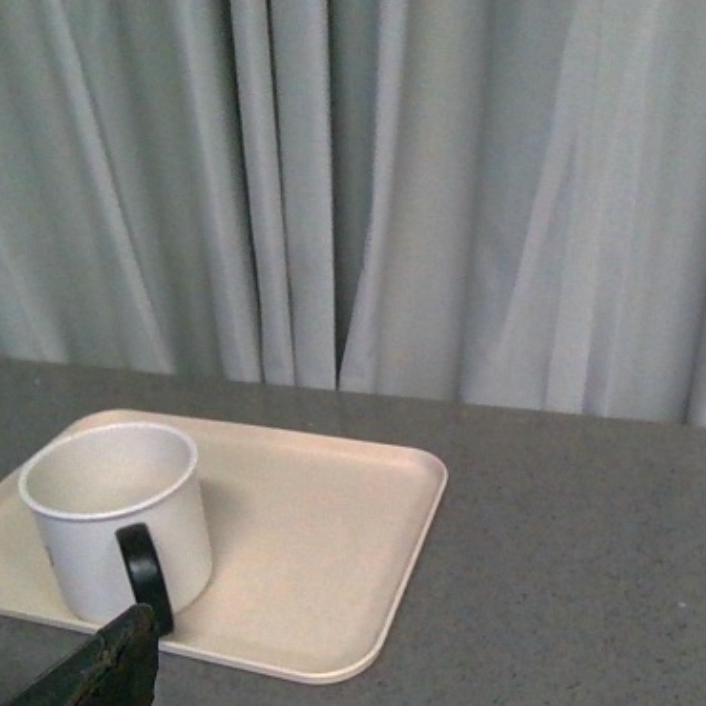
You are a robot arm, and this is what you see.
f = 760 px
finger-to-mug gap = 15.6 in
